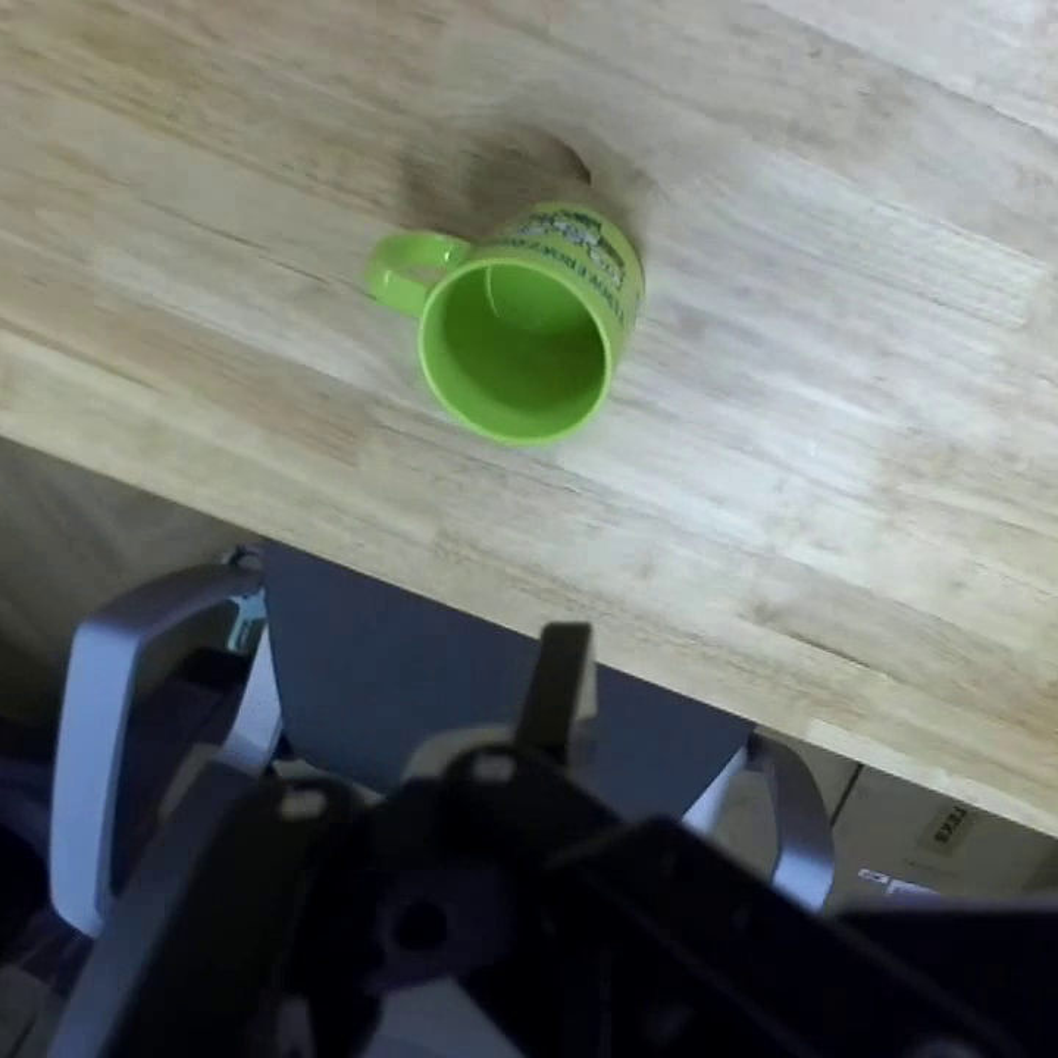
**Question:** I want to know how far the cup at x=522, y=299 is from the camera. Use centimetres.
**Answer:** 54.1 centimetres

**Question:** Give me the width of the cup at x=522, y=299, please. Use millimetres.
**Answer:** 102 millimetres

